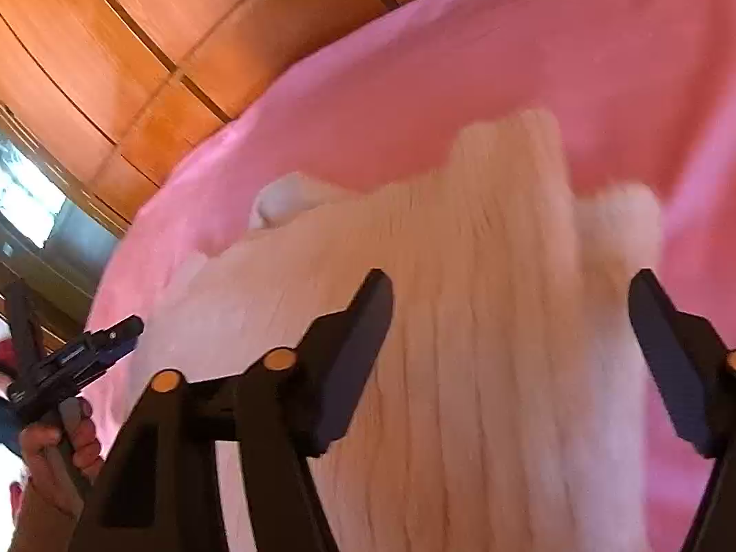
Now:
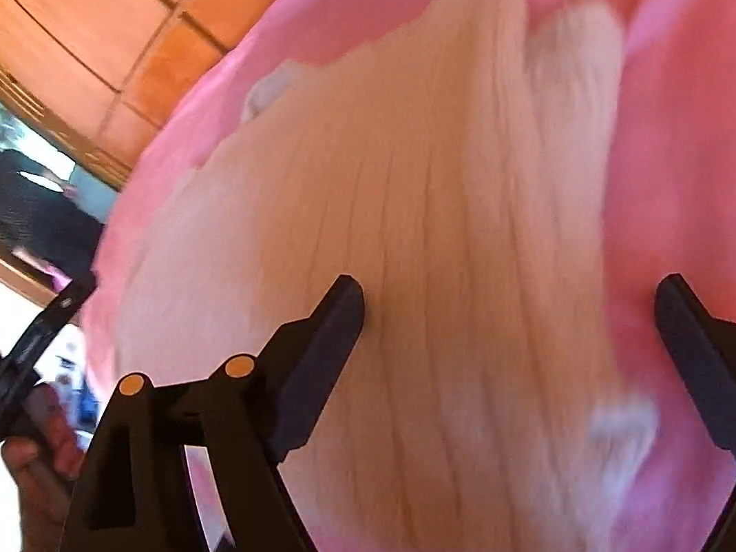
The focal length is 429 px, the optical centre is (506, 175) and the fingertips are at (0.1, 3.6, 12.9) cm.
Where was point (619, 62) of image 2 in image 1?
[659, 244]
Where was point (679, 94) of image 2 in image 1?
[723, 284]
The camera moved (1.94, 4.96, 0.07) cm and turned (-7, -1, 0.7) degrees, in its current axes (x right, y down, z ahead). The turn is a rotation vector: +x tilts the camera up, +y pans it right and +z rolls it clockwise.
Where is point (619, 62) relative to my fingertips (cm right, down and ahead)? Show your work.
In image 1: (659, 244)
Lens distortion: too large to triangulate
Estimated depth: about 15.5 cm
Right of the camera: about 4.3 cm
Down from the camera: about -4.3 cm
Offset = (right, down, depth) - fingertips = (4.3, -4.3, 15.5) - (0.1, 3.6, 12.9) = (4.2, -7.9, 2.6) cm
If I closed now, would that point be between the fingertips? no
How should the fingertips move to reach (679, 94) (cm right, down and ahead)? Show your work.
In image 1: (723, 284)
Lens distortion: too large to triangulate
Estimated depth: about 14.7 cm
Right of the camera: about 6.4 cm
Down from the camera: about -3.0 cm
Offset = (right, down, depth) - fingertips = (6.4, -3.0, 14.7) - (0.1, 3.6, 12.9) = (6.3, -6.6, 1.8) cm
If I closed now, would that point be between the fingertips? no
